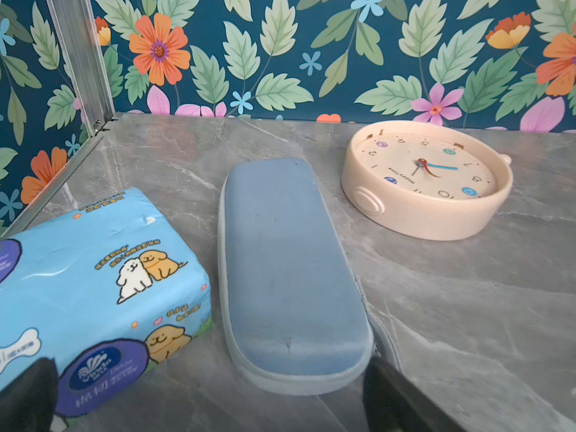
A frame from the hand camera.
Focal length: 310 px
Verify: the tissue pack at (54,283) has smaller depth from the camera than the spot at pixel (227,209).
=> Yes
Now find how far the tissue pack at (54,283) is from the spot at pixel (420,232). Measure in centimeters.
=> Just about 27.0 centimeters.
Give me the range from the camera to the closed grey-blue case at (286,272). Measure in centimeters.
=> 19.2 centimeters.
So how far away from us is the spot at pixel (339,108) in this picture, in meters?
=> Approximately 0.455 meters.
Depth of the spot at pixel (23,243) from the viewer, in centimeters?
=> 15.9 centimeters.
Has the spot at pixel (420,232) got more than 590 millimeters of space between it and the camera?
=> No
